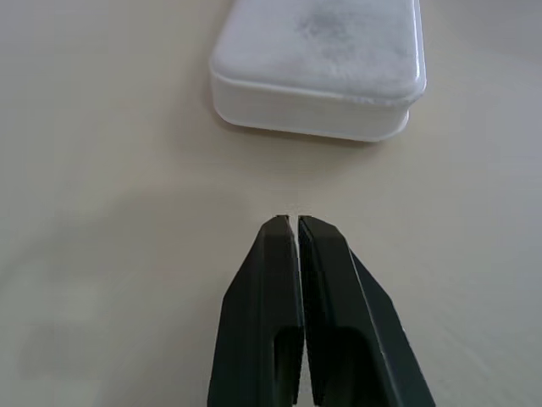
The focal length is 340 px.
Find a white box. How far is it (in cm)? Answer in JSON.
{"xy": [332, 68], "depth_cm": 12.1}
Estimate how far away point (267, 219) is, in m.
0.125
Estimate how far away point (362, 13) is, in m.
0.136
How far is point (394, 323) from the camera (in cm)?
6.2
